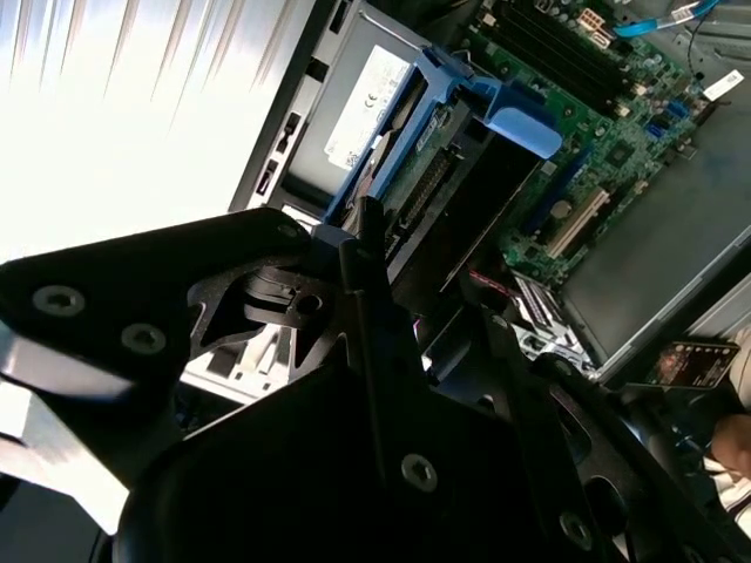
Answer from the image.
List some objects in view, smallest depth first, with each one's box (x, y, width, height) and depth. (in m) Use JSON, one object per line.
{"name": "blue cable", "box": [614, 0, 106, 39], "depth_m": 0.356}
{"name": "green motherboard", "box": [462, 21, 246, 266], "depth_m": 0.454}

